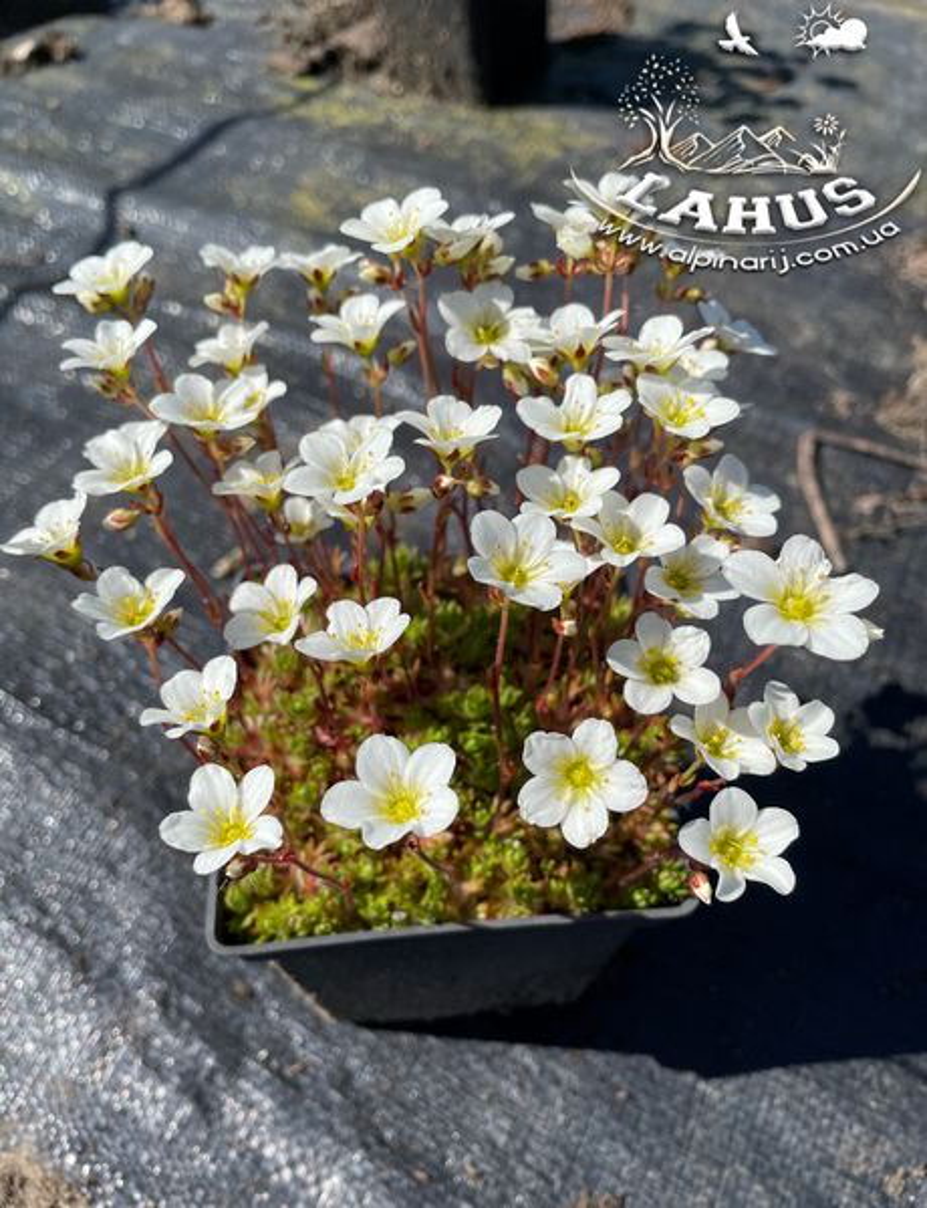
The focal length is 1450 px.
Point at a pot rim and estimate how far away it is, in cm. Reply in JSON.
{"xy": [424, 928], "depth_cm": 25.9}
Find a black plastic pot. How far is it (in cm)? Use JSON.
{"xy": [448, 964], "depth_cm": 27.6}
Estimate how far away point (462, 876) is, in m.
0.27
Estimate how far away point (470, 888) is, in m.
0.26
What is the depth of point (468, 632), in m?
0.29
